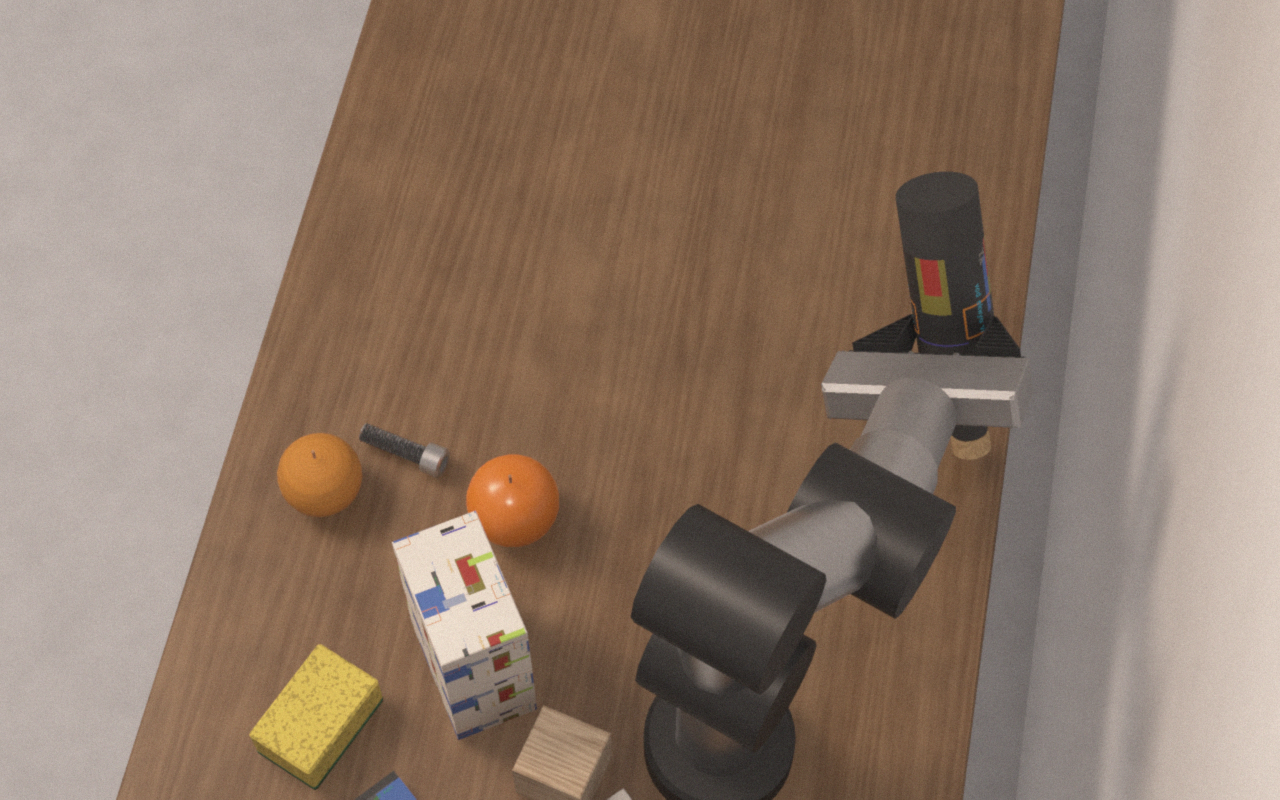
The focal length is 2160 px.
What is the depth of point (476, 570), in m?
1.507
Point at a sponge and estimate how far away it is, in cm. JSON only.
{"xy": [317, 716], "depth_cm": 157.6}
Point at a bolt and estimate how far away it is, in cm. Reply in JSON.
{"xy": [408, 450], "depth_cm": 170.3}
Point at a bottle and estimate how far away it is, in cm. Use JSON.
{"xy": [947, 275], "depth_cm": 157.3}
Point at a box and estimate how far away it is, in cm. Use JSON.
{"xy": [467, 624], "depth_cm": 148.8}
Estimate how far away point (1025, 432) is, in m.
2.489
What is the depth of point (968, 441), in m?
1.673
